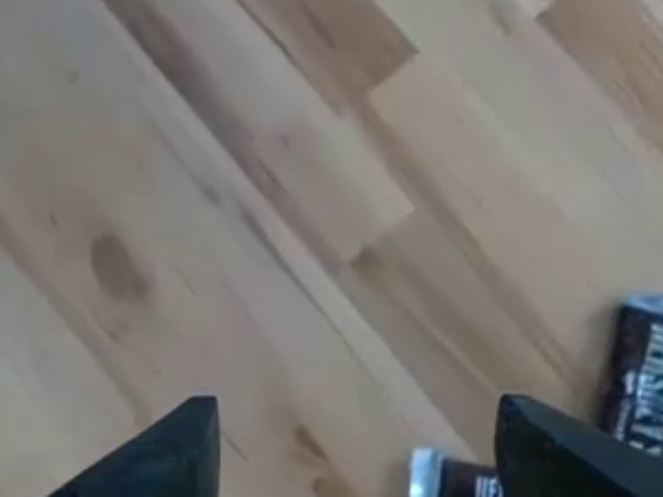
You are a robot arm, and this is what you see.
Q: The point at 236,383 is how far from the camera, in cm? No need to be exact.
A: The point at 236,383 lies at roughly 27 cm from the camera.
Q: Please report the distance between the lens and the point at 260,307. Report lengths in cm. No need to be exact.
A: Along the camera's viewing axis, the point at 260,307 is 28 cm out.
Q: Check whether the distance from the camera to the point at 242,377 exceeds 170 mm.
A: Yes
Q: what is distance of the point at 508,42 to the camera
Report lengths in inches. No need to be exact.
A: The depth of the point at 508,42 is 12 in.
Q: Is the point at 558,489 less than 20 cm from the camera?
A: Yes
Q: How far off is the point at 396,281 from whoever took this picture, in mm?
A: The point at 396,281 has a depth from the camera of 280 mm.
